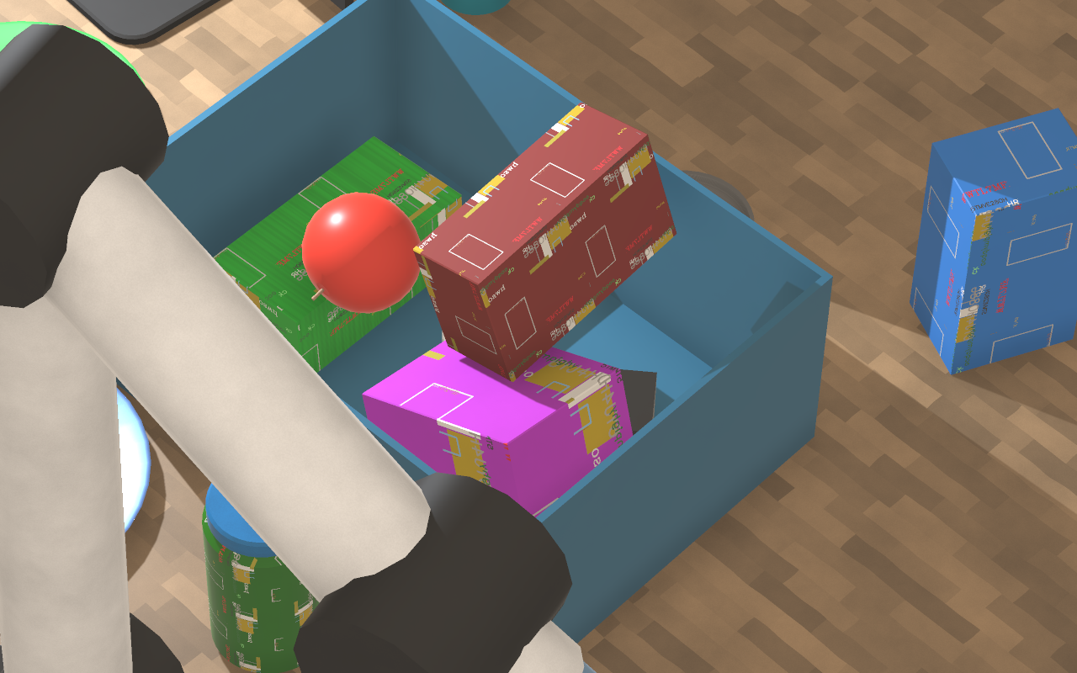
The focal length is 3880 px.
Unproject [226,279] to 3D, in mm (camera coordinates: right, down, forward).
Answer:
(-151, -28, 1880)

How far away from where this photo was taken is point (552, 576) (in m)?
1.878

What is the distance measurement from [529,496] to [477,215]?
18.5cm

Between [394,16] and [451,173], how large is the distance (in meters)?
0.136

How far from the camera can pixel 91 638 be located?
2159 millimetres

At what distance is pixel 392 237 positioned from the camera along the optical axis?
8.486 ft

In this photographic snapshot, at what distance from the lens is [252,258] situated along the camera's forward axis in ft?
8.752

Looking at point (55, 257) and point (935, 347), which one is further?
point (935, 347)

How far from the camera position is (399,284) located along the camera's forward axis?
2597 millimetres

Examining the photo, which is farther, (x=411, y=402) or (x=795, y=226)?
(x=795, y=226)

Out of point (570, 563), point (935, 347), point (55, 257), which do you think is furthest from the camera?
point (935, 347)

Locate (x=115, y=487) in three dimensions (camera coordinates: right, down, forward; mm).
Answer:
(-227, 81, 2081)

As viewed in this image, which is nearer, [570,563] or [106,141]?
[106,141]

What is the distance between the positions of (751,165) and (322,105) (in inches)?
12.81

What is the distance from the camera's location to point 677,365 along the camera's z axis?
2697 millimetres

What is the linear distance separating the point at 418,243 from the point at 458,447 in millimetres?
181

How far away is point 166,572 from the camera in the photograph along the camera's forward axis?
8.466ft

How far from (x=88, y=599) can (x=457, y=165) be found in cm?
73.3

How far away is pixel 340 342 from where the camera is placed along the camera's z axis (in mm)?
2683

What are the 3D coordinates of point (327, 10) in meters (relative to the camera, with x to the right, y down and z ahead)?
(-0.158, -0.245, 2.913)

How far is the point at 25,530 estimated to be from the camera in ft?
6.800

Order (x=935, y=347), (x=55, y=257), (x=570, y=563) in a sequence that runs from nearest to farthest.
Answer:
(x=55, y=257) < (x=570, y=563) < (x=935, y=347)

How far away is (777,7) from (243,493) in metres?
1.153
